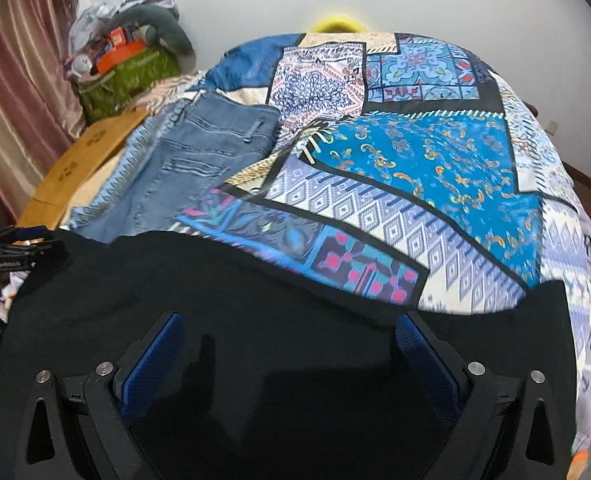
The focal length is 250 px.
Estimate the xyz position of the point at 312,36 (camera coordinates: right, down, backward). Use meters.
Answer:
(0.041, -0.453, -0.435)

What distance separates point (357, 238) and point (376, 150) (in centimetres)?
8.7

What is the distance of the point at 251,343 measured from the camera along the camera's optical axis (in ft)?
0.399

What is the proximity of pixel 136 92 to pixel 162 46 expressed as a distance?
536mm

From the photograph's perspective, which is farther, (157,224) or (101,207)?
(101,207)

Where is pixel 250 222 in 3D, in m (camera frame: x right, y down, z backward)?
(-0.029, -0.011, -0.163)

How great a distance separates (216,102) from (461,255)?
1.336 ft

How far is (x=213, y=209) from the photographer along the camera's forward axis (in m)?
0.175

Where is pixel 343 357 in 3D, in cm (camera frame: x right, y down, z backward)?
(2.4, 5.9, -11.7)

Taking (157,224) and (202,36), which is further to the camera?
(202,36)

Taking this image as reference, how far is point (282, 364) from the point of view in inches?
4.53

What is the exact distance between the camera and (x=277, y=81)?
15.58 inches

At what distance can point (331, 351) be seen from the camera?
119 mm

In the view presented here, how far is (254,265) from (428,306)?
110mm

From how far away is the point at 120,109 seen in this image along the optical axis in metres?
1.071

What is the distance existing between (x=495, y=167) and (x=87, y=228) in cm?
55.2

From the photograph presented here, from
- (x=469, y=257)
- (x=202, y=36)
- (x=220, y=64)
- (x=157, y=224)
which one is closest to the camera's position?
(x=469, y=257)

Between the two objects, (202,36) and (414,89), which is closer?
(414,89)

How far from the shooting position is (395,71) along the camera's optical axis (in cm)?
34.1

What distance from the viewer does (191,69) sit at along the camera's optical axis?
4.113 feet

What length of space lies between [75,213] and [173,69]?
4.630ft

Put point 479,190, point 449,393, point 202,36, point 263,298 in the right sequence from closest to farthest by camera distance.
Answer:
point 449,393, point 263,298, point 479,190, point 202,36

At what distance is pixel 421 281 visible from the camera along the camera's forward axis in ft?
0.470
